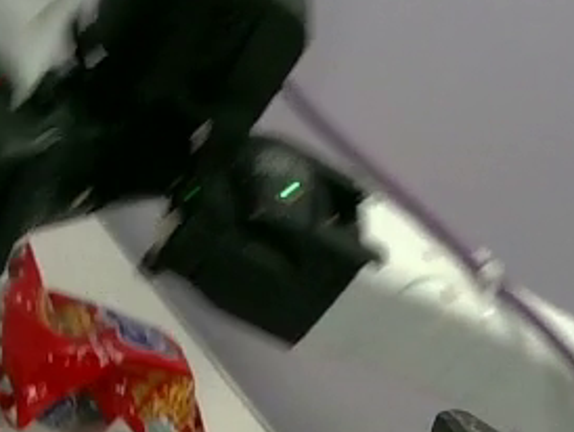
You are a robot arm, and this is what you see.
Between the spot at pixel column 438, row 298 and the spot at pixel column 369, row 66, the one lying at greater depth is the spot at pixel column 369, row 66.
The spot at pixel column 32, row 424 sits 68.3 centimetres from the camera.
The z-distance from the camera to the spot at pixel column 340, row 103 is 86.1 centimetres.
Looking through the camera, the spot at pixel column 99, row 254 is about 90.7 centimetres away.
In this image, the depth of the spot at pixel column 332, row 313 is roughly 34.7 centimetres.
Measured from the camera, the spot at pixel column 459, row 307 is 35.8 centimetres away.
In the real scene, the spot at pixel column 332, row 313 and the spot at pixel column 32, row 424 are separated by 43.4 centimetres, point to point.
